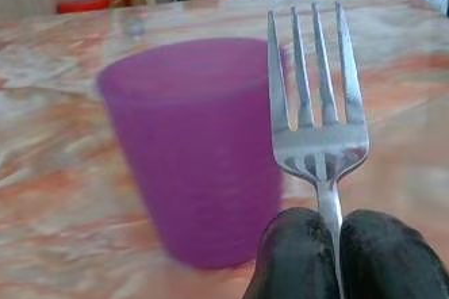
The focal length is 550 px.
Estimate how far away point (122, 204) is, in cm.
27.1
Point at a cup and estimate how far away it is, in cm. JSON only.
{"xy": [218, 122], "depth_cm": 17.7}
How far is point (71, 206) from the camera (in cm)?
27.5
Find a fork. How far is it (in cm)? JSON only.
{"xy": [318, 154], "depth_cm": 12.6}
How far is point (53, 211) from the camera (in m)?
0.271
